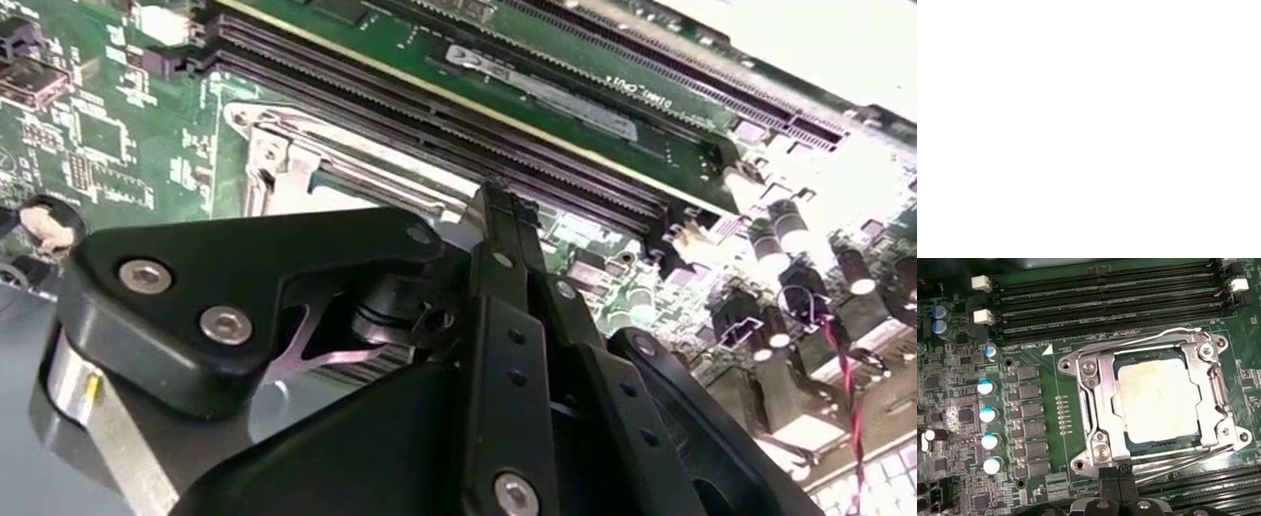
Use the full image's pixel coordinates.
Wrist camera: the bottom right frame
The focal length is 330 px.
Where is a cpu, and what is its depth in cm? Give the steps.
Position in the image: (1157, 399)
Opposite edges: (1114, 408), (1198, 393)
Apparent size = √((1198 − 1114)² + (408 − 393)²) = 85 px
Physical size ≈ 4.8 cm
Depth = focal length × physical size ÷ apparent size = 330 × 4.8 ÷ 85 = 18.6 cm
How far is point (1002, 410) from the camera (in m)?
0.182
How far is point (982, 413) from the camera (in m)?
0.172
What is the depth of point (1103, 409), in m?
0.180
